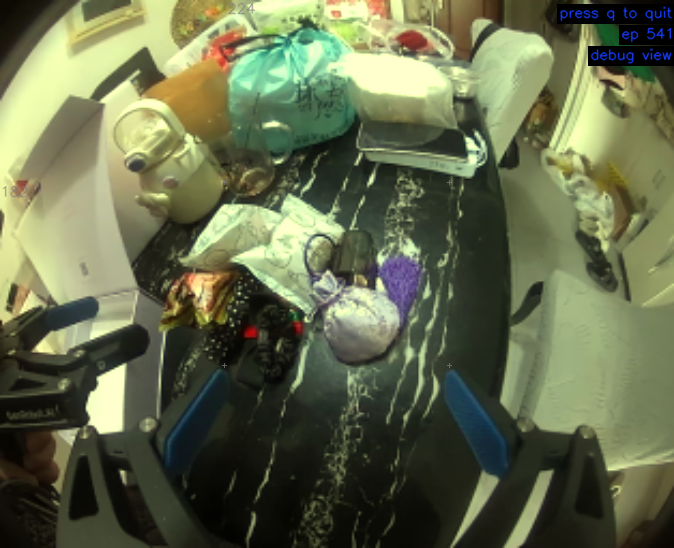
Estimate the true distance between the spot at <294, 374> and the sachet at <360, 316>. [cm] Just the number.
8.6
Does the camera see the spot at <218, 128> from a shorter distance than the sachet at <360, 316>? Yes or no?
No.
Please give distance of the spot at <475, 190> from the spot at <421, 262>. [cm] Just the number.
14.2
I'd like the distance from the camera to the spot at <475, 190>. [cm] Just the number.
28.3
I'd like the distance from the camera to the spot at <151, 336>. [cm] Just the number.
24.1
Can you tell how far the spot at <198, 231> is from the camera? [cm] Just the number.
33.0
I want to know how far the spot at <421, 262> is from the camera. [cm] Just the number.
25.3
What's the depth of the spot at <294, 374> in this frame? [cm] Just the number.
22.7
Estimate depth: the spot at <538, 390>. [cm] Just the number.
40.1
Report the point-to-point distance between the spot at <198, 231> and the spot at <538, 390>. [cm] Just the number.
70.8
